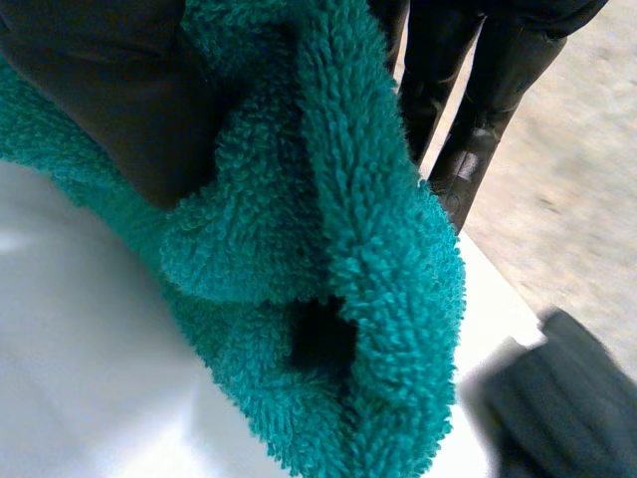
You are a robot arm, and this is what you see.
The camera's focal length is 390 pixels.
### Point <561, 54> is how far from the camera?
~47.4 cm

### Tell me the distance between the camera and point <483, 240>.
~56.5 cm

### Where along the depth axis is point <206, 396>, counting from the camera?
~12.8 cm

### For point <554, 170> and point <106, 429>, which is farther from the camera?
point <554, 170>

